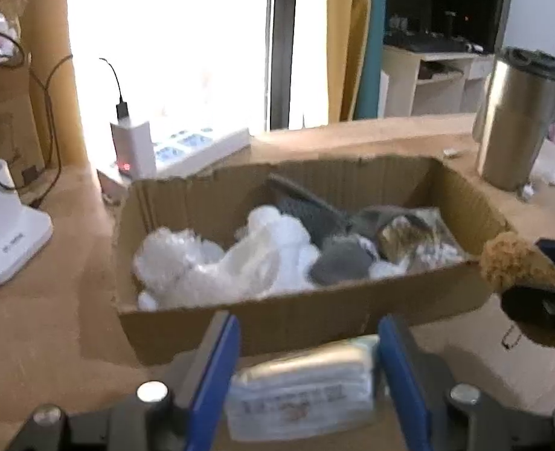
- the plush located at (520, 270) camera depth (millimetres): 138
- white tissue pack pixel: (306, 396)
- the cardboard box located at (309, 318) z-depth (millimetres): 202
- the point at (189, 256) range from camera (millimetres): 222
